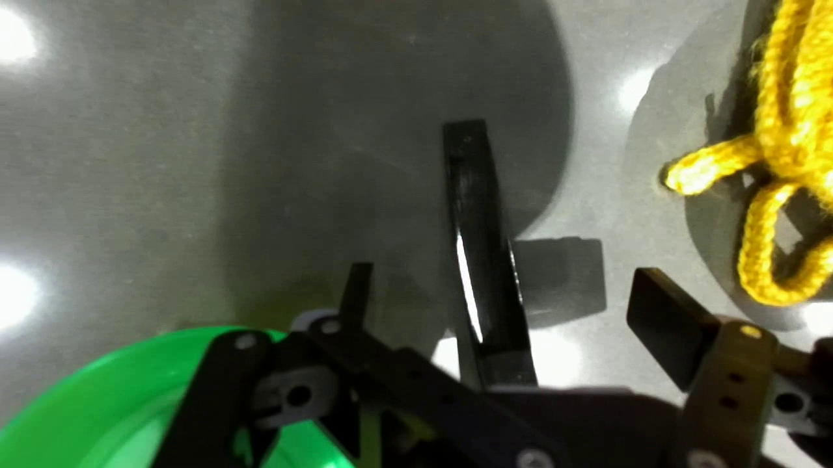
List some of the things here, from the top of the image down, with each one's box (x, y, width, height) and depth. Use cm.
1. yellow rope: [666, 0, 167, 306], 16.6 cm
2. green plastic bowl: [0, 328, 352, 140], 14.6 cm

